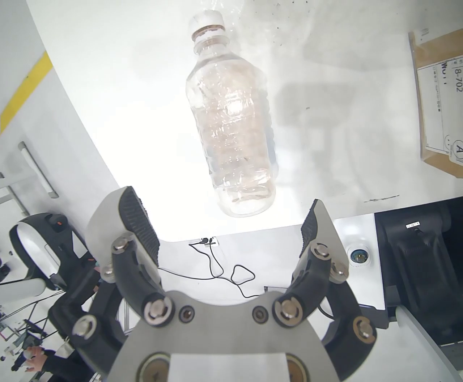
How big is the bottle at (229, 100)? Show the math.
True span ~ 18.3 cm
Edge pixels: (203, 11), (262, 211)
Span in pixels = sqrt((262 - 203)**2 + (211 - 11)**2) = 209 px
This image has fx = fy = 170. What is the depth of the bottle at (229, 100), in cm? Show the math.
Depth = focal length * true span / span in pixels = 170 * 18.3 / 209 = 14.9 cm
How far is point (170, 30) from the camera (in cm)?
17.5
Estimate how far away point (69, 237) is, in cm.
136.5
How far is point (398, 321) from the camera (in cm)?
55.6
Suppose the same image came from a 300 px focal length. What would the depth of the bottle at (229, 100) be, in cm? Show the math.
Depth = focal length * true span / span in pixels = 300 * 18.3 / 209 = 26.3 cm
